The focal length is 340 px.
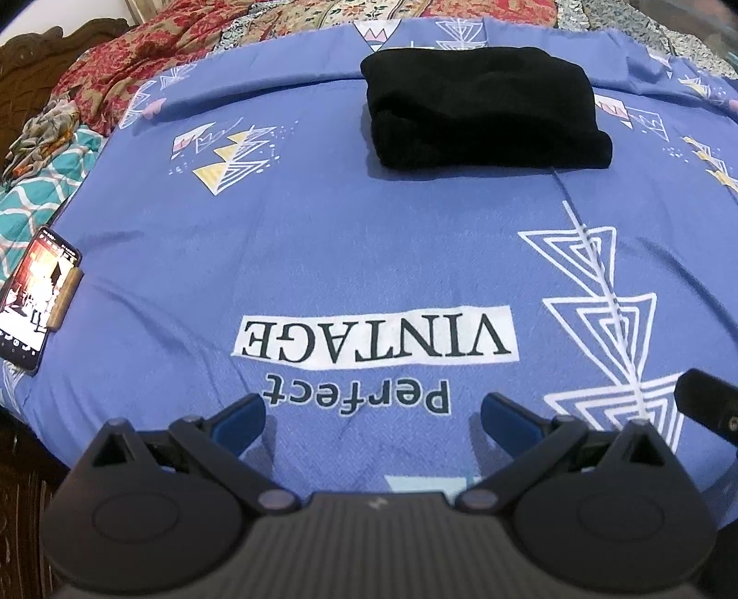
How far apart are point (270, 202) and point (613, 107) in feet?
1.492

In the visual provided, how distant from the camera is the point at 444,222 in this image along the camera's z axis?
239 millimetres

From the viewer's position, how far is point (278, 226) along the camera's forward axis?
0.257 meters

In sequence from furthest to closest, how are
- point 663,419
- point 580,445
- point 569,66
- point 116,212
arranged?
1. point 116,212
2. point 569,66
3. point 663,419
4. point 580,445

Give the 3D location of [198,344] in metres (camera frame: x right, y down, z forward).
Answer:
(-0.117, 0.017, 0.201)

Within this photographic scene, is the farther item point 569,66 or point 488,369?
point 569,66

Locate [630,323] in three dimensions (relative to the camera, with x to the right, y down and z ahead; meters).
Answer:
(0.155, 0.004, 0.171)

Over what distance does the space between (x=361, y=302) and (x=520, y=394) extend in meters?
0.108

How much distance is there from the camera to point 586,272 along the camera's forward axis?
0.644 feet

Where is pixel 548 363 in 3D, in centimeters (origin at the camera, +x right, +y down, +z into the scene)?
(9.2, 2.5, 17.1)

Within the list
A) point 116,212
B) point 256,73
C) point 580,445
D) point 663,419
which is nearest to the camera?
point 580,445

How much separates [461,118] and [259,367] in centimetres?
22.2

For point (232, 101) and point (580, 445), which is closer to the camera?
point (580, 445)

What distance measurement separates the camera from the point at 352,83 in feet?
1.347

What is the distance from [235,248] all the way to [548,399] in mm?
239

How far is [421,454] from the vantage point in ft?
0.515

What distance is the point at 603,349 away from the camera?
0.548 ft

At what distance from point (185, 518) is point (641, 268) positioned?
27.0cm

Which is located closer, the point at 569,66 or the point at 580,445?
the point at 580,445

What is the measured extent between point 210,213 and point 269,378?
7.19 inches

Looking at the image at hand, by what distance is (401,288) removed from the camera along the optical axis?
212 mm

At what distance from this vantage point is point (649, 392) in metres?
0.148

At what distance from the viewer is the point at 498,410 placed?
12.2 centimetres
